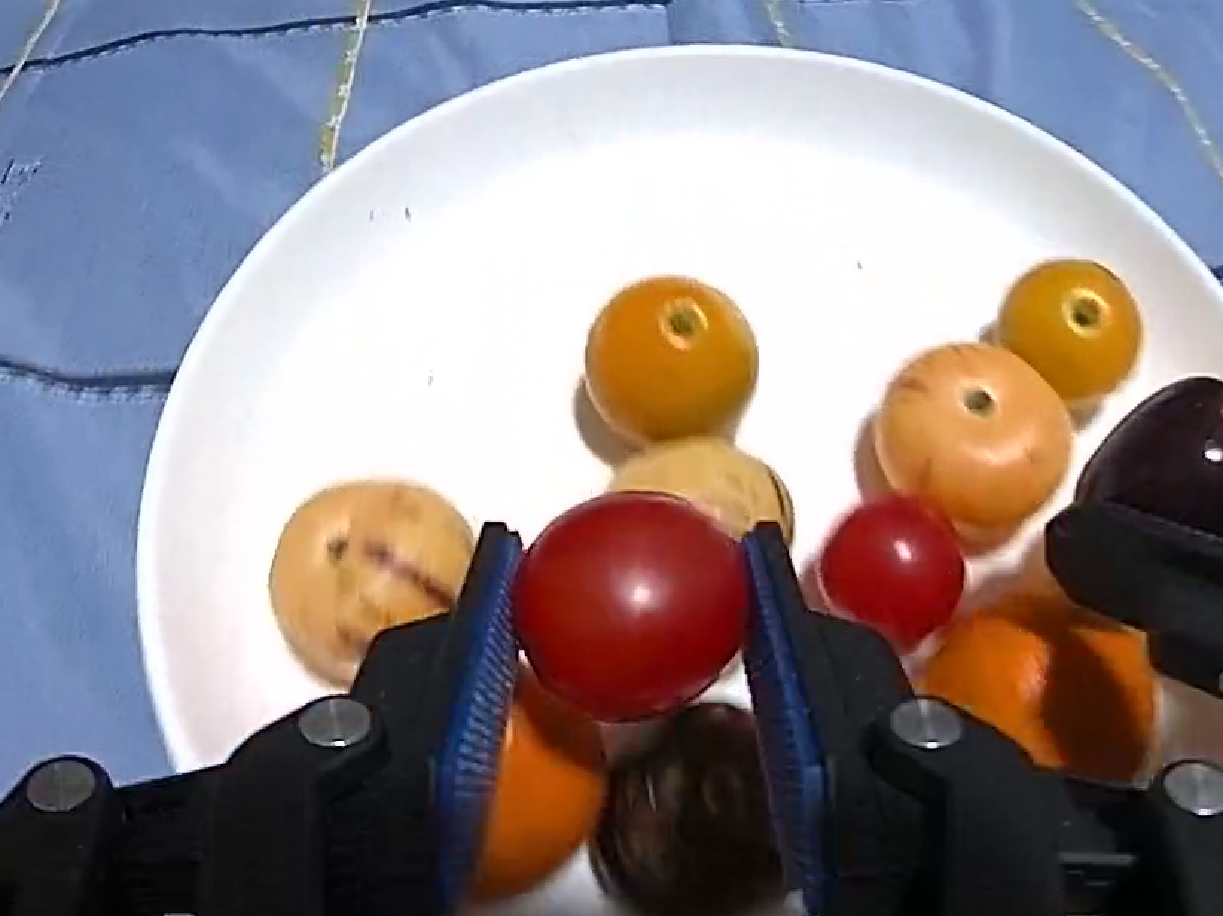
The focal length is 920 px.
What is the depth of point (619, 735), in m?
0.149
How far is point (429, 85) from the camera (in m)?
0.297
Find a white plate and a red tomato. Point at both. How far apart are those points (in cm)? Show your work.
White plate: at (403, 323), depth ≈ 22.0 cm
Red tomato: at (627, 598), depth ≈ 10.2 cm
Gap in the image plane ≈ 6.3 cm
Depth gap = 22.0 - 10.2 = 11.8 cm
Straight-line distance = sqrt(gap in the image plane^2 + depth gap^2) = sqrt(6.3^2 + 11.8^2) = 13.4 cm
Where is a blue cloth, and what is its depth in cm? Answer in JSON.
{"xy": [40, 149], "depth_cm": 28.0}
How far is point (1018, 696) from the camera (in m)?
0.129
